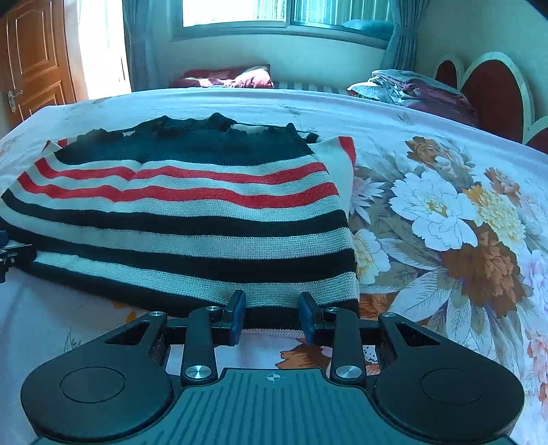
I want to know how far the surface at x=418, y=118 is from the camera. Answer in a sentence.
Measured from the camera, the surface at x=418, y=118 is 433 mm away.
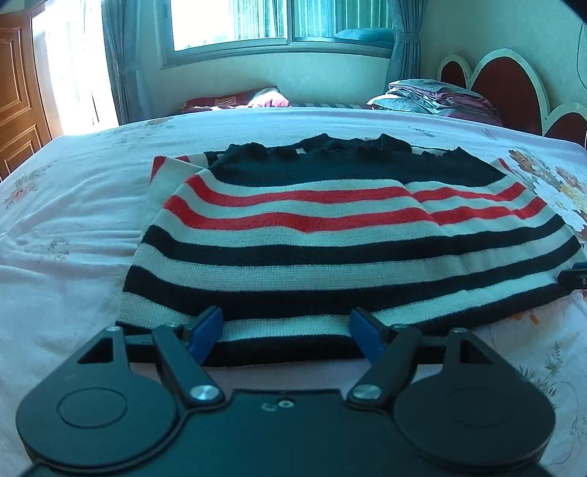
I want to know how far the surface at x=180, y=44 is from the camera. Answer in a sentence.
Measured from the camera, the surface at x=180, y=44 is 1455 mm away.
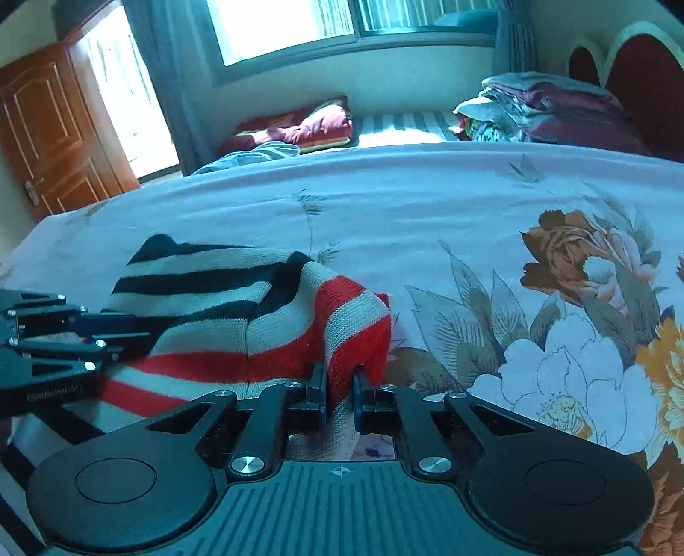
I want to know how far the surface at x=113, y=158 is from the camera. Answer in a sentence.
Measured from the camera, the surface at x=113, y=158 is 1909 mm away.
